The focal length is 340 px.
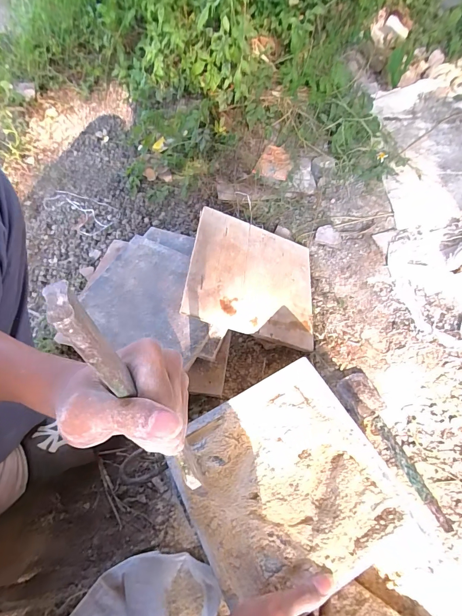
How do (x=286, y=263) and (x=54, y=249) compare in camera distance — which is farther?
(x=54, y=249)

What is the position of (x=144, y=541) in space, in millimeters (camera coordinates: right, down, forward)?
(-126, 341, 492)

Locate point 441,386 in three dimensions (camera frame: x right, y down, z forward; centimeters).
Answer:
(36.4, 13.6, 58.1)

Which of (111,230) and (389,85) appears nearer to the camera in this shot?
(111,230)

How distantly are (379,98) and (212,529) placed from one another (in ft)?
3.901

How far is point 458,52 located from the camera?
1.105 metres

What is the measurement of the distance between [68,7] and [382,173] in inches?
41.71

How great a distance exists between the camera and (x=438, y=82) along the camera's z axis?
1.063 metres

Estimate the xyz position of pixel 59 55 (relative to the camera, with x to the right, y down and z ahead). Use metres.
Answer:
(-0.509, -0.751, 1.001)

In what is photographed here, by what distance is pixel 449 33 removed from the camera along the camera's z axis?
3.611 ft

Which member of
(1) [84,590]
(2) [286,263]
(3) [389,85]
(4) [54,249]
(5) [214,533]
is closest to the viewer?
(5) [214,533]

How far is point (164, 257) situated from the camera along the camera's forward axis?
66.9 centimetres

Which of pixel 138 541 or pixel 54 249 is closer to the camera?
pixel 138 541

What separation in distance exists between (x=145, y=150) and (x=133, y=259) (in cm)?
40.8

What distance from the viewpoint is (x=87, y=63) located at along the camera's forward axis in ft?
3.308

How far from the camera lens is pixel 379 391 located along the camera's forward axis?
0.580 metres

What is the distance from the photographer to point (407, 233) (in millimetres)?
751

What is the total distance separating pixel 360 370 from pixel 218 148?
637mm

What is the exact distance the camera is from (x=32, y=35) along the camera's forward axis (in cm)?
102.5

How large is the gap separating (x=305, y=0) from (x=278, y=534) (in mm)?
1222

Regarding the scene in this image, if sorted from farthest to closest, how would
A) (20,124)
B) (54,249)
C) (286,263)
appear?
(20,124) → (54,249) → (286,263)

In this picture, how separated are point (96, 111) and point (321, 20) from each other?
70.5 cm

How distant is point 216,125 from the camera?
0.862m
